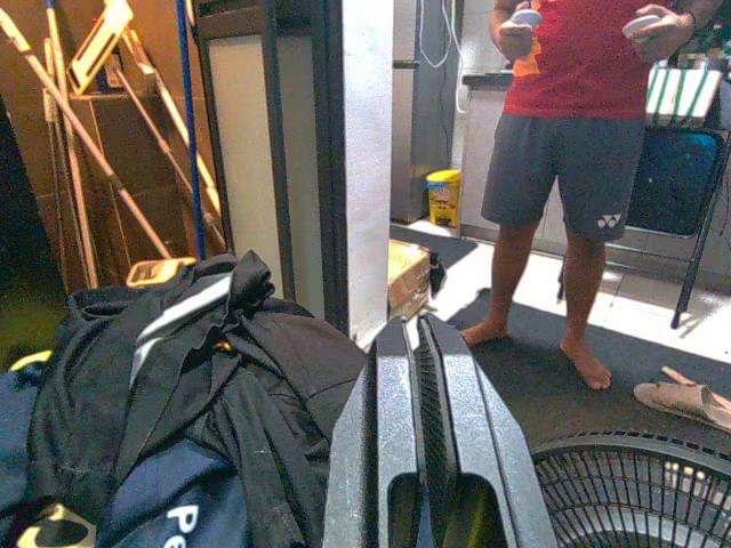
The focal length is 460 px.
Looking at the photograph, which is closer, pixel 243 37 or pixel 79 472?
pixel 79 472

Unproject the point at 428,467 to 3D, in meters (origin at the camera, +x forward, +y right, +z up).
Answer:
(0.079, 0.010, -0.034)

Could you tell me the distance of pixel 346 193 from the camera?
105.6 centimetres

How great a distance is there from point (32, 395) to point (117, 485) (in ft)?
0.321

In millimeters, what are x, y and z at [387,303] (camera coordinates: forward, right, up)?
(1345, 56, -103)

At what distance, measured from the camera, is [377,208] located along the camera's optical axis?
1159 millimetres

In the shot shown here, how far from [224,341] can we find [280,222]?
65.5 centimetres

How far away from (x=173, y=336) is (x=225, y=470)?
0.298ft

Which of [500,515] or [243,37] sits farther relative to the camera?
[243,37]

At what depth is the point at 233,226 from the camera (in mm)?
1110

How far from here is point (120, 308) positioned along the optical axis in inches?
13.12

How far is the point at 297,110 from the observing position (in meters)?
0.942

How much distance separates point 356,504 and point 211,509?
0.227 meters

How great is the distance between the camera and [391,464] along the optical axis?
6.9 cm

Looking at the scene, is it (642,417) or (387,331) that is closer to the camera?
(387,331)

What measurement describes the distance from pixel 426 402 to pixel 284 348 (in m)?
0.258

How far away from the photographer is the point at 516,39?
99.9 cm

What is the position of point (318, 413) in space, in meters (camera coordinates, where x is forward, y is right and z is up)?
(0.294, -0.032, -0.094)

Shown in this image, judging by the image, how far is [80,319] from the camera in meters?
0.306

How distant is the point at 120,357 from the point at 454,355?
0.809 ft

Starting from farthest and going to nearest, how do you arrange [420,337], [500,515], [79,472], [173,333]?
[173,333]
[79,472]
[420,337]
[500,515]

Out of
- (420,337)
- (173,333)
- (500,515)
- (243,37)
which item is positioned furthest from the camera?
(243,37)

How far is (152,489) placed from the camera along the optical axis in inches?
9.45
